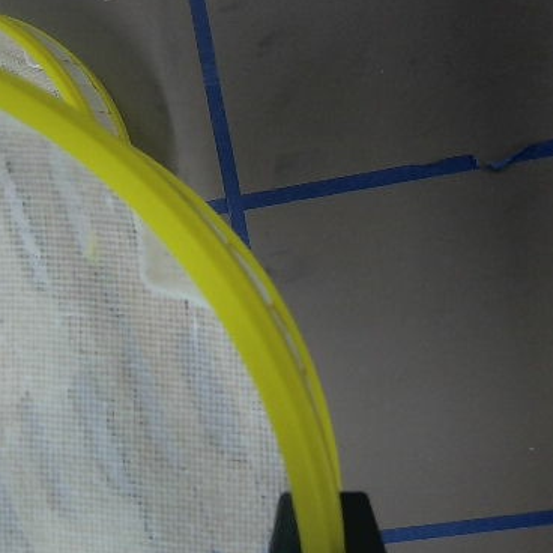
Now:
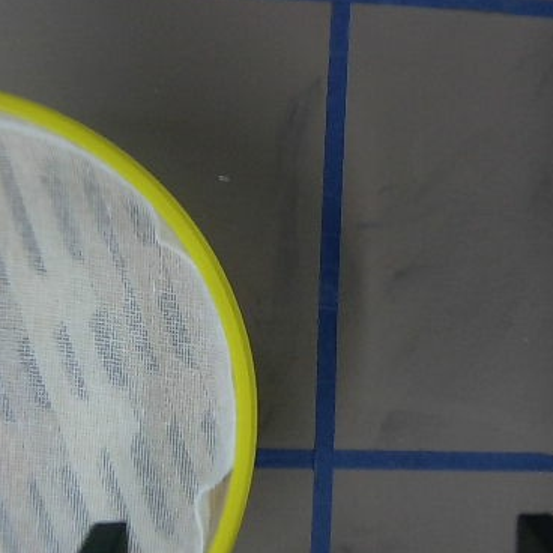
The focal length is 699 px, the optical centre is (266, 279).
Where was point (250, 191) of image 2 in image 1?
[130, 4]
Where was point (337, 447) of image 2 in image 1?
[243, 192]
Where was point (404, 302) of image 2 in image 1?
[273, 64]
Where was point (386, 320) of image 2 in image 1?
[261, 83]
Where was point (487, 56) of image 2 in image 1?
out of view
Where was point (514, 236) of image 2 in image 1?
out of view
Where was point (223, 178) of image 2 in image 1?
out of view
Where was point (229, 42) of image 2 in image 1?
out of view
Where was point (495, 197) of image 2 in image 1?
out of view
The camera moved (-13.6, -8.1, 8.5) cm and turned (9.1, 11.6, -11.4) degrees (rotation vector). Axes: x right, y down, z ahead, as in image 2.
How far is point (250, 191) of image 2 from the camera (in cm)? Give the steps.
Match in image 1: (130, 4)
Lens distortion: small
With the camera's turn undone = (130, 4) rotated by (-9.1, -11.6, 11.4) degrees = (35, 79)
Disparity in x = 35 - 250 = -215 px
Pixels from centre = 35 - 266 = -231 px
Depth = (focal length * move right - pixels from centre * move ahead) / disparity = (699 * (-13.6) - (-231) * 8.5) / (-215) = (-9506.4 - (-1963.5)) / (-215) = -7542.9 / (-215) = 35.1 cm
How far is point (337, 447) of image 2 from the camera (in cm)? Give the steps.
Match in image 1: (243, 192)
Lens distortion: small
With the camera's turn undone = (243, 192) rotated by (-9.1, -11.6, 11.4) degrees = (107, 285)
Disparity in x = 107 - 337 = -230 px
Pixels from centre = 107 - 266 = -159 px
Depth = (focal length * move right - pixels from centre * move ahead) / disparity = (699 * (-13.6) - (-159) * 8.5) / (-230) = (-9506.4 - (-1351.5)) / (-230) = -8154.9 / (-230) = 35.5 cm
